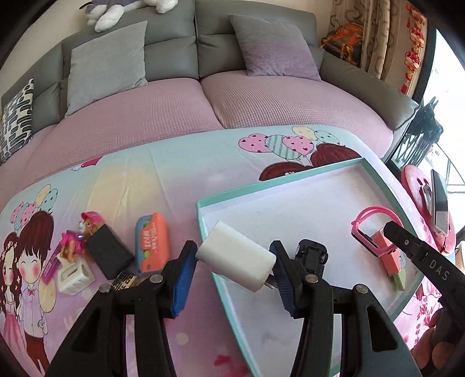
<question>Point to a white block, then give the depth in centimeters. Answer "None" if you can't see it.</question>
<answer>235,261, 9.3 cm</answer>
